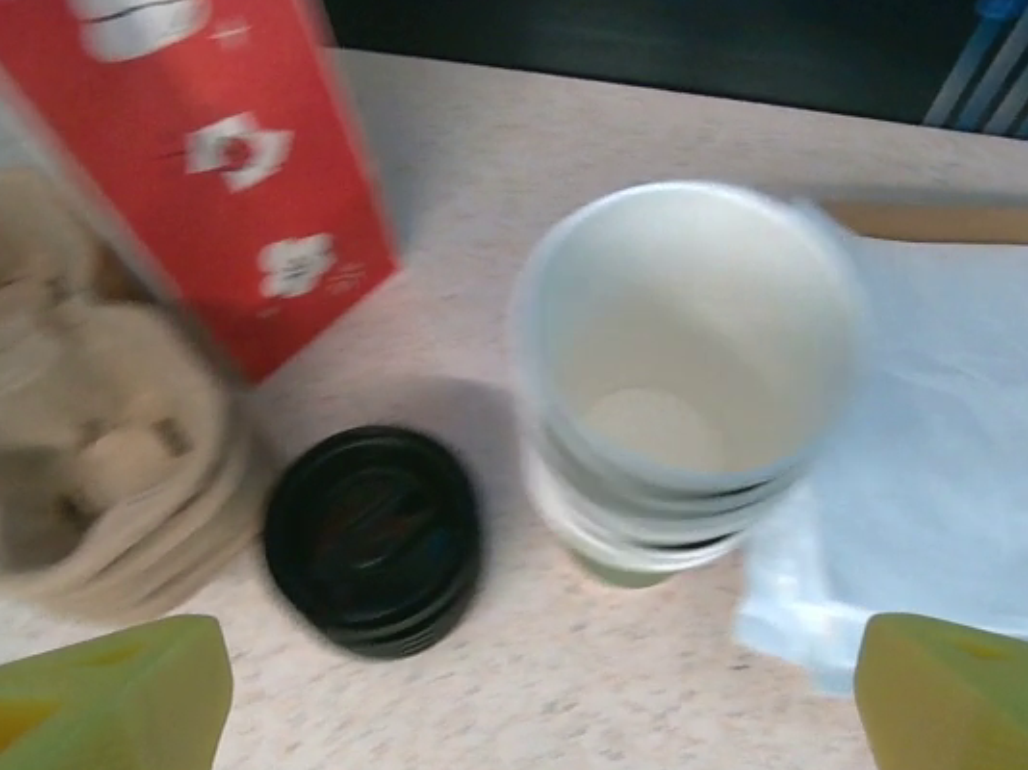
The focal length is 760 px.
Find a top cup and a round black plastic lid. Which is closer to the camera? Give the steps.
Top cup: at (670, 282), depth ≈ 22.6 cm
Round black plastic lid: at (370, 541), depth ≈ 31.3 cm
Compare the depths: 22.6 < 31.3
Closer to the camera: top cup
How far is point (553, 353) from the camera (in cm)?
21.5
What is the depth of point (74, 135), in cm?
25.0
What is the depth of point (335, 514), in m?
0.32
